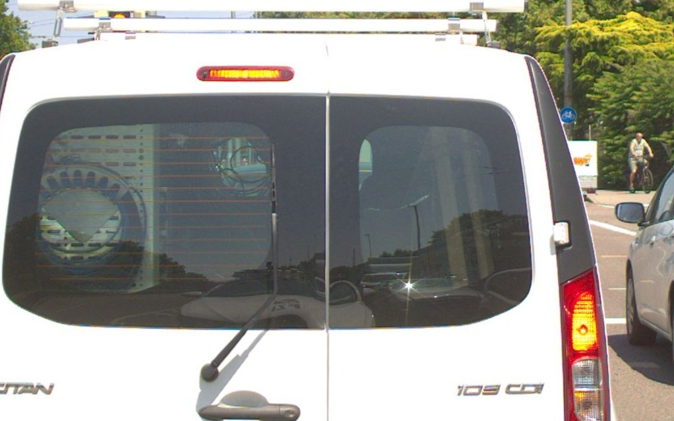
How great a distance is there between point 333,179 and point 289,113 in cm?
24

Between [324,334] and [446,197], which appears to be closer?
[324,334]

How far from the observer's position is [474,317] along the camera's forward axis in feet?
17.3

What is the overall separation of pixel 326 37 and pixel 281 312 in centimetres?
131

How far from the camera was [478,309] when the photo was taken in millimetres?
5540

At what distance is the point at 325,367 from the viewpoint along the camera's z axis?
5.26m

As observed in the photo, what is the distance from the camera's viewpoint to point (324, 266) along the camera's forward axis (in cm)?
526

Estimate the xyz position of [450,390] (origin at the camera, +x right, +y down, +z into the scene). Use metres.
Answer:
(0.27, 0.42, 5.27)

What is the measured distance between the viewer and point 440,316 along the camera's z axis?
5359 mm

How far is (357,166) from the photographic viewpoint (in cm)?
529

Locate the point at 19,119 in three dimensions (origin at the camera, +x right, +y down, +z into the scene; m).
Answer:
(-0.75, -0.21, 5.36)

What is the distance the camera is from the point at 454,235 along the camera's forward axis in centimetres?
584

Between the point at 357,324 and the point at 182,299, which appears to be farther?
the point at 182,299

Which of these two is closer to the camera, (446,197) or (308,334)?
(308,334)

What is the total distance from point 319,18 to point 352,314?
2.70 ft

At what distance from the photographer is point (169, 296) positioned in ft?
18.4

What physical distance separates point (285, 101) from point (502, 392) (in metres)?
0.98

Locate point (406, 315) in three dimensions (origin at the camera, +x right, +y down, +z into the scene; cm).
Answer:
(16, 25, 534)

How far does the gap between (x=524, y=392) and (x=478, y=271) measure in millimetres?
751

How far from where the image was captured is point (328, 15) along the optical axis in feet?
17.8

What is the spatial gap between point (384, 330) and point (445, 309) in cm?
33
